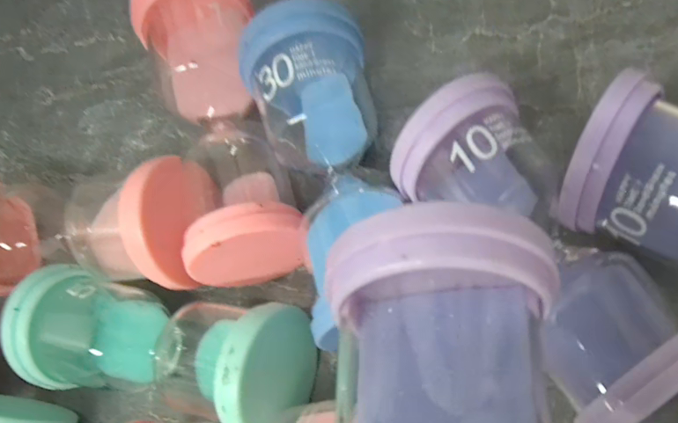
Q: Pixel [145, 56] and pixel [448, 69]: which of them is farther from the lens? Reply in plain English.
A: Of pixel [145, 56] and pixel [448, 69], the one with the larger depth is pixel [145, 56].
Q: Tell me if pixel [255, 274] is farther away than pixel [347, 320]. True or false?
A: true
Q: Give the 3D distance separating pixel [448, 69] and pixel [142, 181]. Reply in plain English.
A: The distance separating pixel [448, 69] and pixel [142, 181] is roughly 11.2 centimetres.
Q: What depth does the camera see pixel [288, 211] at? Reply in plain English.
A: Pixel [288, 211] appears at a camera distance of 20.6 centimetres.
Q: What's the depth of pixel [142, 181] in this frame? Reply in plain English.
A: Looking through the camera, pixel [142, 181] is about 21.7 centimetres away.
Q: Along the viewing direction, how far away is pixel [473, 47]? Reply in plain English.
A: Pixel [473, 47] lies at roughly 22.1 centimetres from the camera.
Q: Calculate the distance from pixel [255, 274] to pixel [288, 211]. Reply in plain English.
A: Going straight from pixel [255, 274] to pixel [288, 211] covers 3.1 centimetres.
